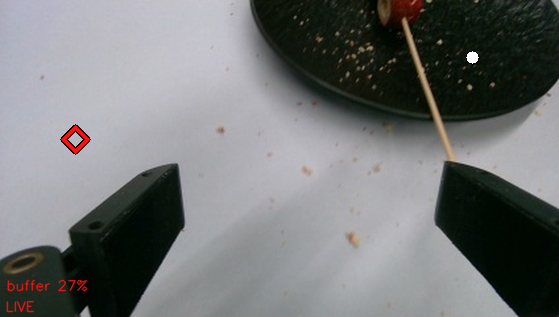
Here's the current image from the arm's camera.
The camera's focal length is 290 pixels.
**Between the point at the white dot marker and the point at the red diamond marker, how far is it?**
24.8 cm.

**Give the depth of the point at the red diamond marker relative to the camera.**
15.9 cm.

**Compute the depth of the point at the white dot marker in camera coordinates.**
18.5 cm.

